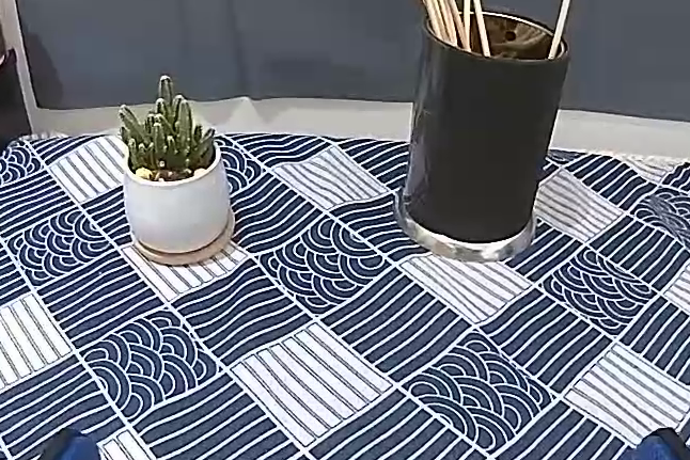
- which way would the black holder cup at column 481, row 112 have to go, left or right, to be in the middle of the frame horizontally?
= left
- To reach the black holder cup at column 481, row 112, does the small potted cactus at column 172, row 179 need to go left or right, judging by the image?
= right
